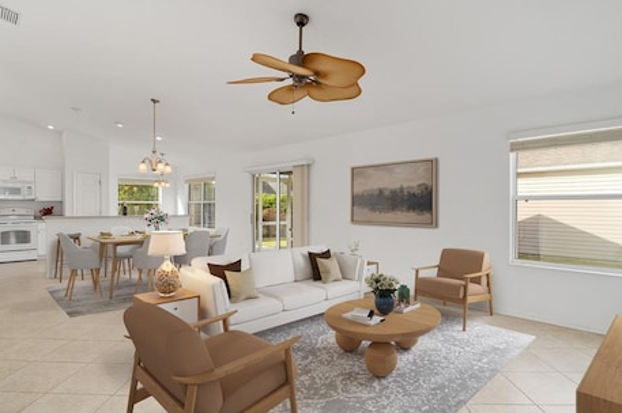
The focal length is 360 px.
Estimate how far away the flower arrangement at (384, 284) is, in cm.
311.8
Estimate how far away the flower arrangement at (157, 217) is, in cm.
392.8
